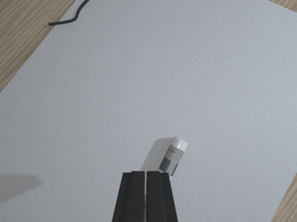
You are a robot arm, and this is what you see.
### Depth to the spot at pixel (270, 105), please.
16.3 cm

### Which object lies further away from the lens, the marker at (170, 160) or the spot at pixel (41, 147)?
The spot at pixel (41, 147)

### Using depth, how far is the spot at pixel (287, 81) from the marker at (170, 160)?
17.9 cm

